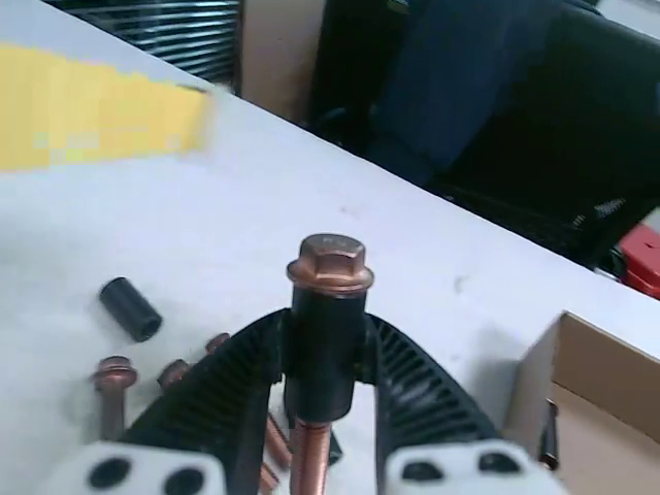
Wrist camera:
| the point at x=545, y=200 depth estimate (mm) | 490 |
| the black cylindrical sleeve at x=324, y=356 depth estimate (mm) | 116 |
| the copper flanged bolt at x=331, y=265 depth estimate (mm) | 112 |
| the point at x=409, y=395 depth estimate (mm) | 95 |
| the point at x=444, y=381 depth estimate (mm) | 100 |
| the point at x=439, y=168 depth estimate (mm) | 427 |
